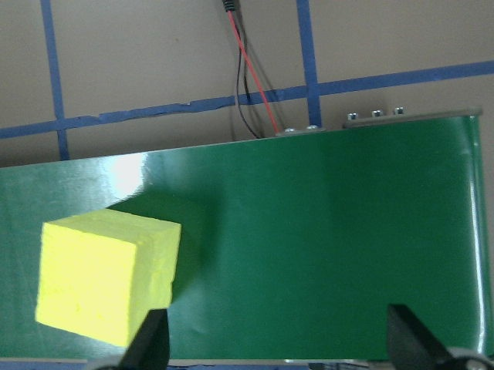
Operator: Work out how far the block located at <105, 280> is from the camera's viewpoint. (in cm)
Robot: 20.4 cm
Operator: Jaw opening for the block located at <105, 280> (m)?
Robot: 0.083 m
